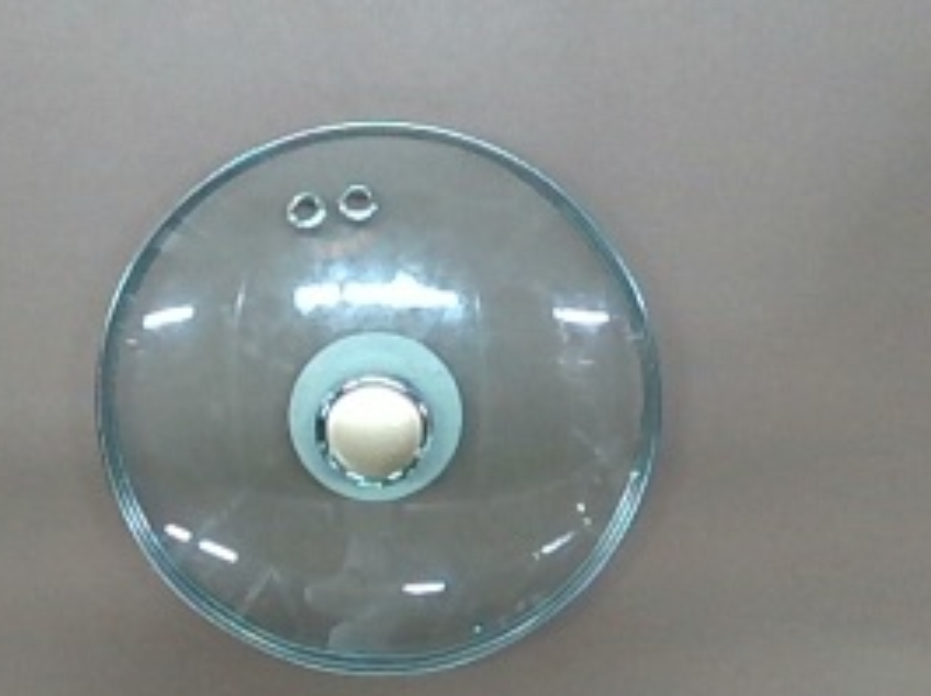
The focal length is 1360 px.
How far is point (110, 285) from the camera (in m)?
0.57
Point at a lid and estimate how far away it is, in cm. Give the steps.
Pixel: (386, 389)
Opposite edges: (99, 398), (656, 398)
Apparent size = 656 - 99 = 557 px
Physical size ≈ 23.6 cm
Depth = focal length * physical size / apparent size = 1360 * 23.6 / 557 = 57.6 cm
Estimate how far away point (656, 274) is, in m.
0.57
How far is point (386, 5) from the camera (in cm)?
55.4
